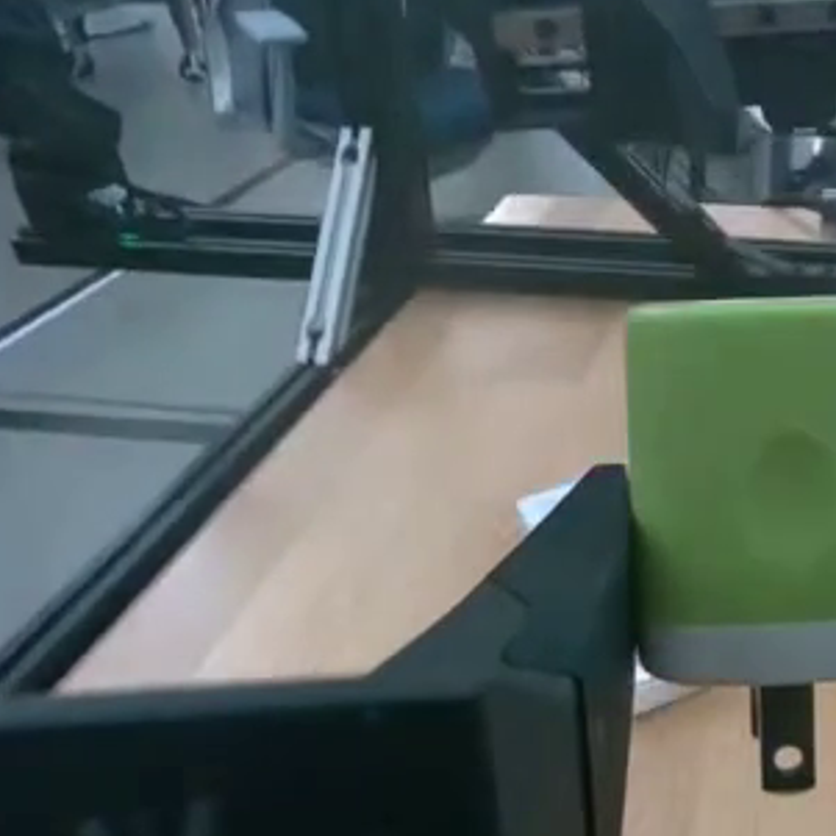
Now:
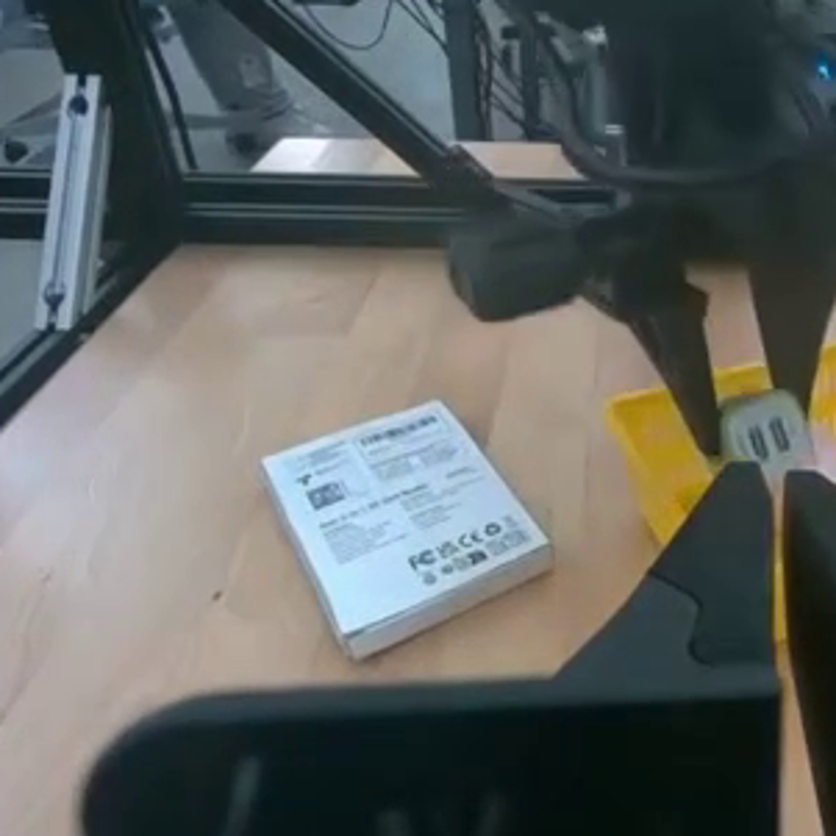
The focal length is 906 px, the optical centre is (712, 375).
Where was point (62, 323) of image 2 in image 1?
[320, 358]
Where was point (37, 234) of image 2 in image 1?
[300, 274]
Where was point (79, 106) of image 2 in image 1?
[351, 156]
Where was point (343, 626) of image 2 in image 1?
hidden
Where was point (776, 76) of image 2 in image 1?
moved
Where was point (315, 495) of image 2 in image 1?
hidden
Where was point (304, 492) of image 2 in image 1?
hidden
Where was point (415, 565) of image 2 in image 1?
hidden
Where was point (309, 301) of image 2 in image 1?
[543, 349]
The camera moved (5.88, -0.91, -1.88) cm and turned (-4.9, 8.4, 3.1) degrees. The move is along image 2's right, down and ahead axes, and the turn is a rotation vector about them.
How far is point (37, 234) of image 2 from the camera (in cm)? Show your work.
Same point in image 1: (300, 274)
Lens distortion: too large to triangulate
Depth ≈ 56.9 cm
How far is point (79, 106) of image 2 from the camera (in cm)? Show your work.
Same point in image 1: (351, 156)
Lens distortion: too large to triangulate
Depth ≈ 51.8 cm
